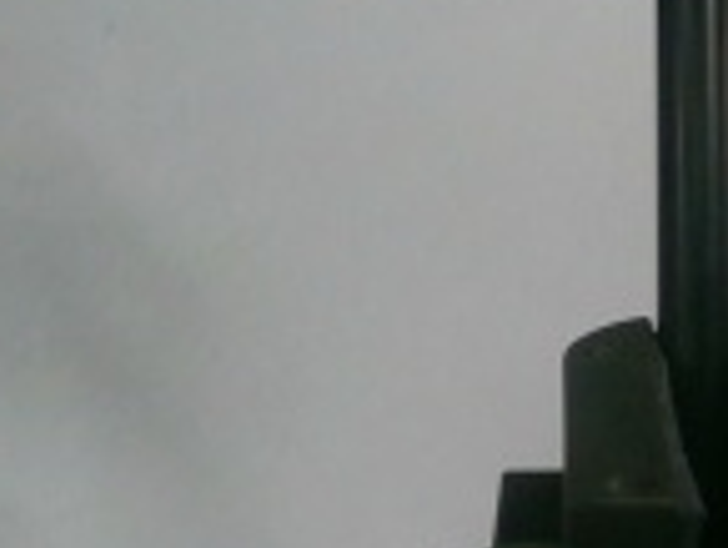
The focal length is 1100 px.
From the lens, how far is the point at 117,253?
0.337m

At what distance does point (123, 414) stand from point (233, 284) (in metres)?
0.052

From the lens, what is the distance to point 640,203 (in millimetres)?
335

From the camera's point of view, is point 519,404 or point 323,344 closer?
point 519,404

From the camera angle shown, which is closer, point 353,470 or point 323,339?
point 353,470

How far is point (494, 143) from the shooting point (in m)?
0.364

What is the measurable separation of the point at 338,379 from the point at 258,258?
5.4 centimetres

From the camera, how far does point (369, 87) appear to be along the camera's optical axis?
392mm

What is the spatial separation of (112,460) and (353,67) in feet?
0.585

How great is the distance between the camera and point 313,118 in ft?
1.248

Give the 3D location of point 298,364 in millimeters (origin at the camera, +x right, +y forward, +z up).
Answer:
(-16, 298, -24)

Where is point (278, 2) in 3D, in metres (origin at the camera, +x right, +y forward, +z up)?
(-0.029, 0.438, 0.102)

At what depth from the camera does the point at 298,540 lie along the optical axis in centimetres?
25.6

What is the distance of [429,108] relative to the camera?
1.250 feet

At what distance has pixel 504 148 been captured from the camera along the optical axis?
14.20 inches
